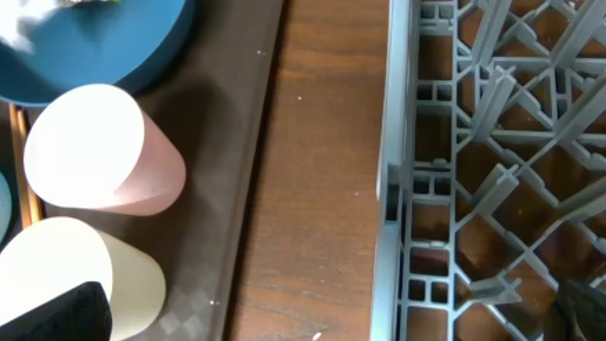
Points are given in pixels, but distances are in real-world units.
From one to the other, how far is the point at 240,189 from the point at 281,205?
0.03m

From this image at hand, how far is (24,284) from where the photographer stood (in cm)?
24.9

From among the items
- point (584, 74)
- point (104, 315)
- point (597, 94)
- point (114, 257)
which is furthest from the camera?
point (584, 74)

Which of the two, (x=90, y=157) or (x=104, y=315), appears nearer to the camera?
(x=104, y=315)

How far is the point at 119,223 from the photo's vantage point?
1.125ft

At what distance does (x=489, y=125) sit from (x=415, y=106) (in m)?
0.05

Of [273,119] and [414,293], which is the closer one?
[414,293]

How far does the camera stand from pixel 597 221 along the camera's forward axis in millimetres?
276

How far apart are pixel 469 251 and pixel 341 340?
3.96 inches

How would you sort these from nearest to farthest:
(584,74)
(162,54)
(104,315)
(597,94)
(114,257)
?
(104,315) → (597,94) → (114,257) → (584,74) → (162,54)

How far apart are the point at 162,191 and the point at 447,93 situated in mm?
210

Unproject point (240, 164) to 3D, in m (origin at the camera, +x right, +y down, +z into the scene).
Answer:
(-0.046, -0.005, 0.337)

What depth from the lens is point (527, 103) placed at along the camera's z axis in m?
0.29

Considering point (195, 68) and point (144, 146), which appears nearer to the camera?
point (144, 146)

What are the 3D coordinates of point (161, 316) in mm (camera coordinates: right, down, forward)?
(-97, 101, 317)

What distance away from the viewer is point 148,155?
0.27m

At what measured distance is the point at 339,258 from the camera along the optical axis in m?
0.31

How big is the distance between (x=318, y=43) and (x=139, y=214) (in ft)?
0.61

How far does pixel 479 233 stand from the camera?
288 mm

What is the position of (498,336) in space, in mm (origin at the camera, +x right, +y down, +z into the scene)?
(119, 101, 271)

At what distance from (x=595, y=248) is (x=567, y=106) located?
0.304ft

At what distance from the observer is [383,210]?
0.21 m

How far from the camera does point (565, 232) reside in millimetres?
278
